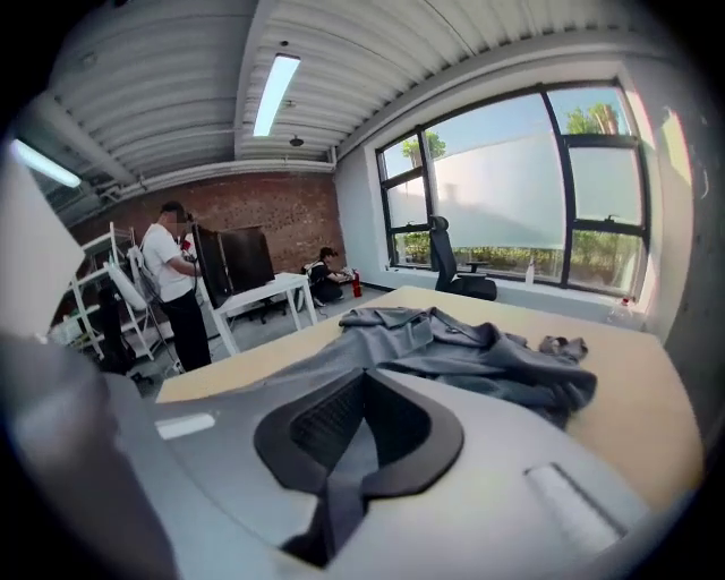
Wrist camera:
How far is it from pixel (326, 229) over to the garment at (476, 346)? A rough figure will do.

12 ft.

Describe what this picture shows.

A fisheye view from a gripper shows a dark grey garment lying on a wooden-topped table in a room with large windows, a brick wall and two people in the background.

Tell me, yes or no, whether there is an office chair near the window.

Yes, a black office chair stands by the window.

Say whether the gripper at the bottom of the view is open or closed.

The gripper looks closed, with its two black jaws meeting at the tip.

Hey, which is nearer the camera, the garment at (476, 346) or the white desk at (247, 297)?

The garment.

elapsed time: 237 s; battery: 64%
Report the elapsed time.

237 s

